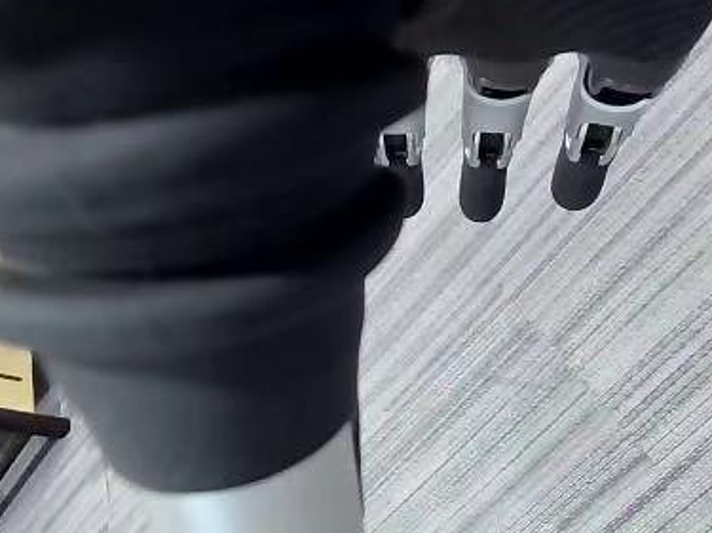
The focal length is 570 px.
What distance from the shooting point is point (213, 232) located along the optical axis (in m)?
0.058

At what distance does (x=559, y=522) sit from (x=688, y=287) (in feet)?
1.079

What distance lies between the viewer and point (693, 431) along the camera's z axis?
2.056ft

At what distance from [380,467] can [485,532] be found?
18.7 cm

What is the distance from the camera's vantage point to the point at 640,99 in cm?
12.2

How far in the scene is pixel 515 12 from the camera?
7.0 centimetres

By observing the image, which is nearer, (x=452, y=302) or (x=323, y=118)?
(x=323, y=118)

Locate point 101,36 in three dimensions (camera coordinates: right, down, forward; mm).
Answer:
(-20, -18, 48)

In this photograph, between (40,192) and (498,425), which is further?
(498,425)

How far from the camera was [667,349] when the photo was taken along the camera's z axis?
26.20 inches

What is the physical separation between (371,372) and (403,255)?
0.655 ft

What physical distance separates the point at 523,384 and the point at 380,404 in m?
0.236

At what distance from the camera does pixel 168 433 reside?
0.219 ft

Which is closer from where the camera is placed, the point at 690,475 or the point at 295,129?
the point at 295,129

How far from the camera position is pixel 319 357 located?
0.069 m

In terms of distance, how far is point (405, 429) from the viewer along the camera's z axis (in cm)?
85.6

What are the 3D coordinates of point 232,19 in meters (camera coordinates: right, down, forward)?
(-0.010, -0.021, 0.050)

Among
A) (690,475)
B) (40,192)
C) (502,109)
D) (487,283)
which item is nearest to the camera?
(40,192)

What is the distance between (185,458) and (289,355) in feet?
0.059

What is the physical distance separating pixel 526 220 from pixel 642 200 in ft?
0.515

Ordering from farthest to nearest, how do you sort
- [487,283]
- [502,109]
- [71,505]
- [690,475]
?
1. [71,505]
2. [487,283]
3. [690,475]
4. [502,109]

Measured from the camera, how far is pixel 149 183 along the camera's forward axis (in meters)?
0.053

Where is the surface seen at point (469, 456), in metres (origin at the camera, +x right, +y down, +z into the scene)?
(0.159, 0.265, 0.784)
